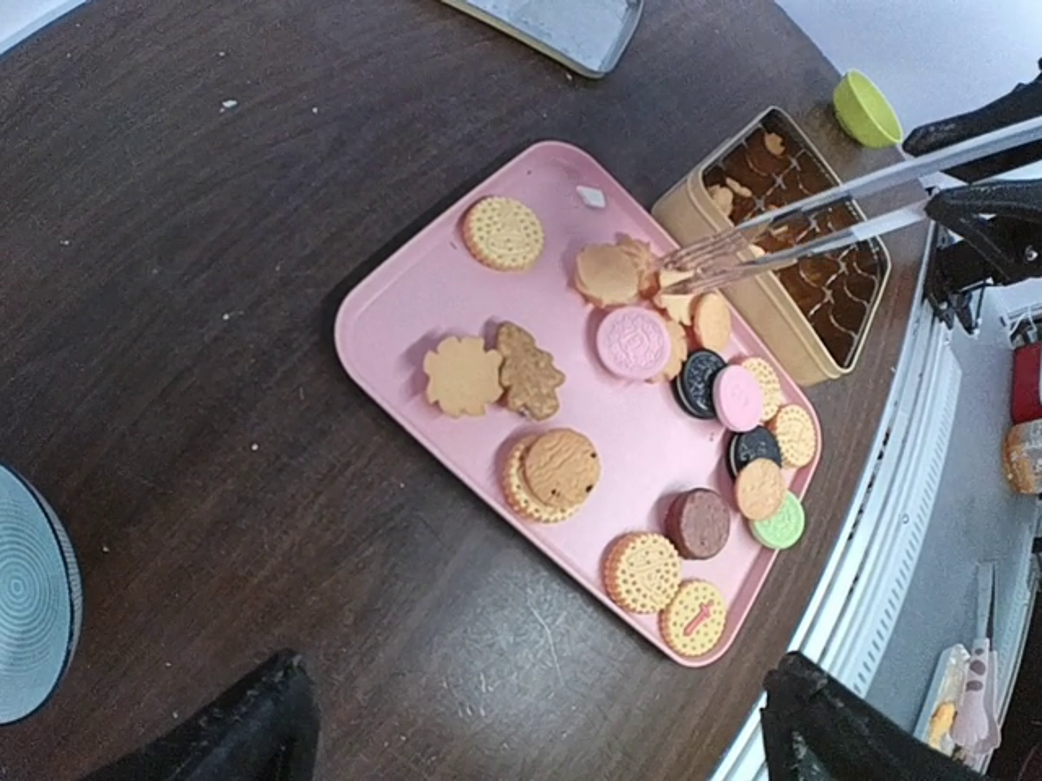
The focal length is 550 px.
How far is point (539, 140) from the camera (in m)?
0.349
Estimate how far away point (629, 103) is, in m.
0.396
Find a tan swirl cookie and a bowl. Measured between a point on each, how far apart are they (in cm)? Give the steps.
Tan swirl cookie: at (529, 375), depth ≈ 29.3 cm
Bowl: at (870, 121), depth ≈ 51.3 cm
Offset across the image ≈ 52.0 cm
Depth offset = 51.3 − 29.3 = 22.0 cm
Total distance = √(offset across the image² + depth offset²) = √(52.0² + 22.0²) = 56.5 cm
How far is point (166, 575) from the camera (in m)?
0.210
